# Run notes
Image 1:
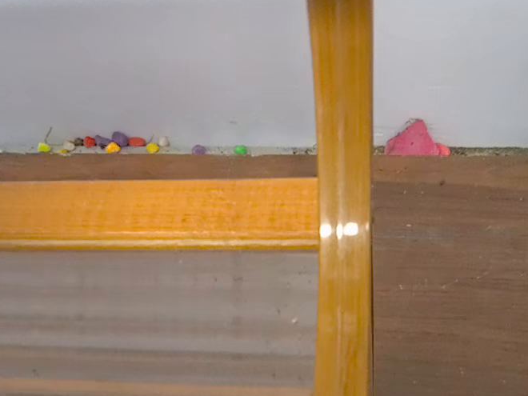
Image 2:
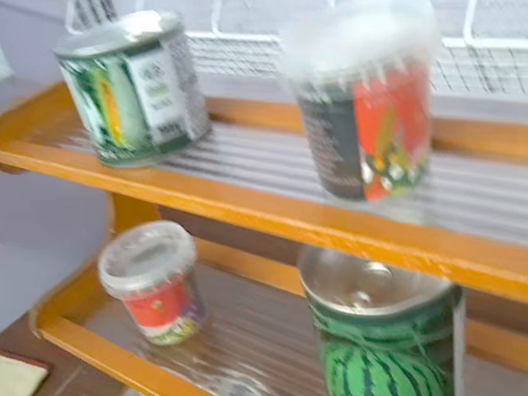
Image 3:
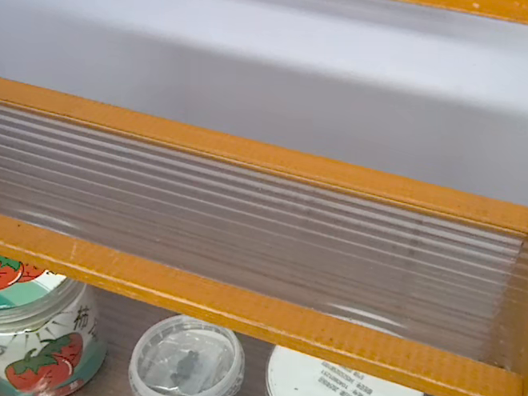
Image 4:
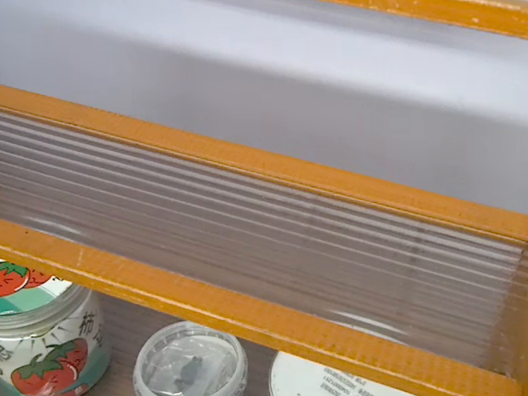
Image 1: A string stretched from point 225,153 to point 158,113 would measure 5.7 centimeters.
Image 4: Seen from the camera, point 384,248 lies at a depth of 30.8 centimeters.
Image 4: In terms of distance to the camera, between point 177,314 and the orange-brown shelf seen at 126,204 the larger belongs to the orange-brown shelf seen at 126,204.
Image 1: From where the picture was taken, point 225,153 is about 45.1 centimeters away.
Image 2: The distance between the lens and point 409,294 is 21.3 centimeters.
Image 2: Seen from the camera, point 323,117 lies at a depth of 22.7 centimeters.
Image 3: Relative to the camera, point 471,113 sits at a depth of 53.3 centimeters.
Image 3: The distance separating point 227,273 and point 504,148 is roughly 37.0 centimeters.
